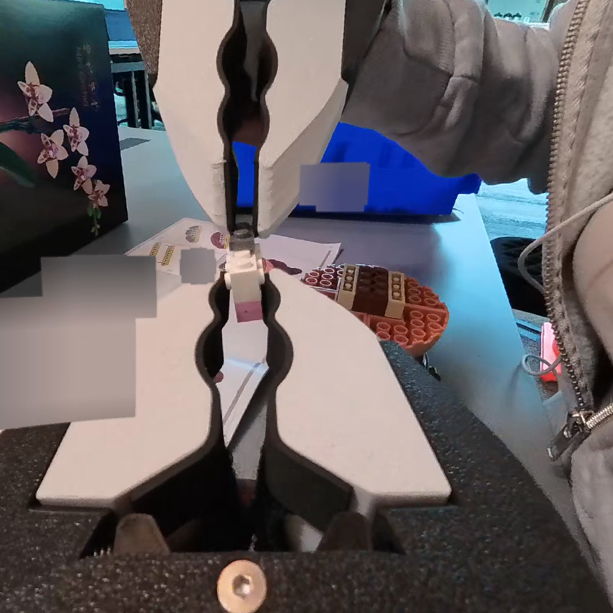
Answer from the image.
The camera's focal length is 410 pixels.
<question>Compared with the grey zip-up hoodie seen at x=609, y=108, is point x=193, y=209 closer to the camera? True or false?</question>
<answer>False.</answer>
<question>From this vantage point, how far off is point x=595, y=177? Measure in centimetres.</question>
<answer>The depth is 19.9 cm.</answer>
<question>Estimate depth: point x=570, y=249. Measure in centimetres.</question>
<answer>Its depth is about 22.9 cm.</answer>
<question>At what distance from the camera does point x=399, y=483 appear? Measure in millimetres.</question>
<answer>That's 69 mm.</answer>
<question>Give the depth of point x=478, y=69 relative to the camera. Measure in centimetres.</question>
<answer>23.2 cm.</answer>
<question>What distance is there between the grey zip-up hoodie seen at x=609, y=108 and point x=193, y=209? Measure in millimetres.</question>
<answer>Around 379 mm, point to point.</answer>
